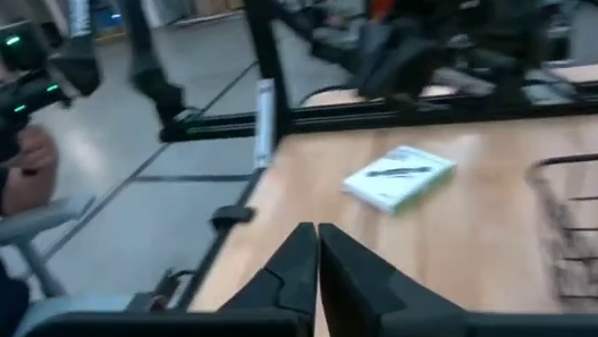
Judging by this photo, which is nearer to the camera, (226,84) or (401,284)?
(401,284)

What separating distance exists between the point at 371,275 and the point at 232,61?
4540mm

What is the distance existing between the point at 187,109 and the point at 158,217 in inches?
58.50

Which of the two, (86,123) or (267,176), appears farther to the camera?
(86,123)

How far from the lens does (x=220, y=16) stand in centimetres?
575.2

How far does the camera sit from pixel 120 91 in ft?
15.08

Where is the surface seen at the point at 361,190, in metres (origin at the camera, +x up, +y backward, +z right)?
(-0.027, -0.470, 0.078)

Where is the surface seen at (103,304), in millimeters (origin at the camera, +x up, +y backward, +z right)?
(-259, -669, -371)

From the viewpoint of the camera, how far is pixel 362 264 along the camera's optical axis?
7.7 cm

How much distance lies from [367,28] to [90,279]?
1.87m

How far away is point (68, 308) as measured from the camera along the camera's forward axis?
0.67 meters

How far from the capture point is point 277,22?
22.99 inches

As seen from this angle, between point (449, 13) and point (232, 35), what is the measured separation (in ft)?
17.35

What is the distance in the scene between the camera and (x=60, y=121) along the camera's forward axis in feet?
13.38

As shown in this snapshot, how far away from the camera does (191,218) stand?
1.99m

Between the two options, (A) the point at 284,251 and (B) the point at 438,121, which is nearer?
(A) the point at 284,251

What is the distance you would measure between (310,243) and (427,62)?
0.923 ft

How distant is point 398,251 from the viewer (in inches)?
15.50

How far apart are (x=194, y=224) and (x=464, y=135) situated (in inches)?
64.41

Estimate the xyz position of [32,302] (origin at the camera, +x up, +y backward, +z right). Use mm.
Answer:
(-270, -699, -537)

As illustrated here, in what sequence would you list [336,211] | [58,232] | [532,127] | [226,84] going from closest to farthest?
[336,211] → [532,127] → [58,232] → [226,84]

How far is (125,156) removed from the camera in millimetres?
2937

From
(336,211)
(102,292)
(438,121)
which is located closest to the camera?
(336,211)
